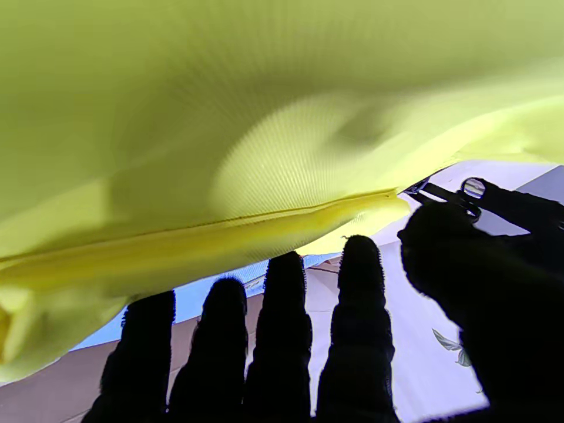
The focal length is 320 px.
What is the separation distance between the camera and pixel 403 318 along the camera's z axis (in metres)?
0.772

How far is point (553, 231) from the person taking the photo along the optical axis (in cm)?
24.5

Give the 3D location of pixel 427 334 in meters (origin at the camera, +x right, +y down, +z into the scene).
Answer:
(0.360, 0.303, 0.784)

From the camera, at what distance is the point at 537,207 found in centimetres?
25.4

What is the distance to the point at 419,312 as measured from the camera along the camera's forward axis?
81.8 cm

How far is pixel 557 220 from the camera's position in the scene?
24.7 centimetres

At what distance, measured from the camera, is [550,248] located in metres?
0.245

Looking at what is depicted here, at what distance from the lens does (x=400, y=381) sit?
0.632m

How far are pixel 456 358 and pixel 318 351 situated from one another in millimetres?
461

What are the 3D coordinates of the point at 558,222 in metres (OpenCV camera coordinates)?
(0.217, 0.009, 0.246)

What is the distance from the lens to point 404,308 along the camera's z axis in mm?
802

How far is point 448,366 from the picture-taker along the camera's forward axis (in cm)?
75.0

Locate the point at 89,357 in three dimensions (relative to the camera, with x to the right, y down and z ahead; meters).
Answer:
(-0.253, 0.192, 0.422)
